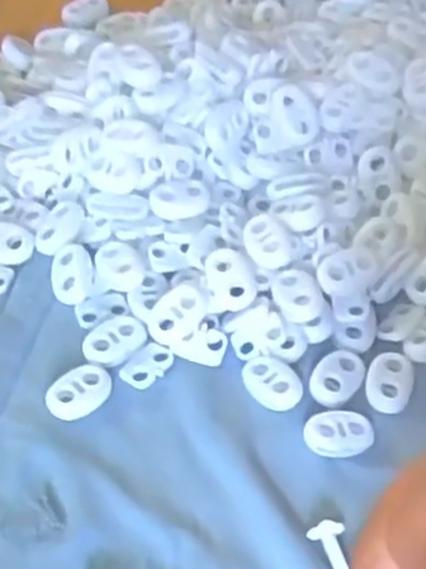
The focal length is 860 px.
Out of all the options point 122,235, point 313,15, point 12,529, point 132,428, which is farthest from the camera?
point 313,15

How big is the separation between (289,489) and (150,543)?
0.152 ft

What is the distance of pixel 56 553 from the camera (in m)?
0.242

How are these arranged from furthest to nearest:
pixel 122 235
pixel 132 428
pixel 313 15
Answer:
pixel 313 15 → pixel 122 235 → pixel 132 428

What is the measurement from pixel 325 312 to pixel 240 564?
0.299 ft

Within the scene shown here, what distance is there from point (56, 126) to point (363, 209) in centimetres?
11.8

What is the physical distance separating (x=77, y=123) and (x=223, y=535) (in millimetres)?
167

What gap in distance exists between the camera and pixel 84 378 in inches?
10.87

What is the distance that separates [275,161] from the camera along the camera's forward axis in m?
0.327

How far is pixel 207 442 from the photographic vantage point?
26.7 centimetres

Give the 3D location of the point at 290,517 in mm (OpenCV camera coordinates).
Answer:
(23, 70, 253)

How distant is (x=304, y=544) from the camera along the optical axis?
0.247 meters

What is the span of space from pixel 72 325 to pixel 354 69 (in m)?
0.145

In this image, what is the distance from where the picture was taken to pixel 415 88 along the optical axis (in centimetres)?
33.3

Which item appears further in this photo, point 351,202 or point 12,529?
point 351,202

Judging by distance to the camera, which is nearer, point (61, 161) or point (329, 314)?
point (329, 314)

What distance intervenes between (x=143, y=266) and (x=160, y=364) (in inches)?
1.53

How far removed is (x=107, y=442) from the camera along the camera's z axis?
267 millimetres

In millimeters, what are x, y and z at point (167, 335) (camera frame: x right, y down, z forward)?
(-15, 17, 287)

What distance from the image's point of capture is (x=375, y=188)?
324mm

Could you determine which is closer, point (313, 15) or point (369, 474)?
point (369, 474)

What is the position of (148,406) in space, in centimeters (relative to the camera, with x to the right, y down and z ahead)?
(-2.1, 3.9, 27.8)

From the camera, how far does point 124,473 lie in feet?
0.854
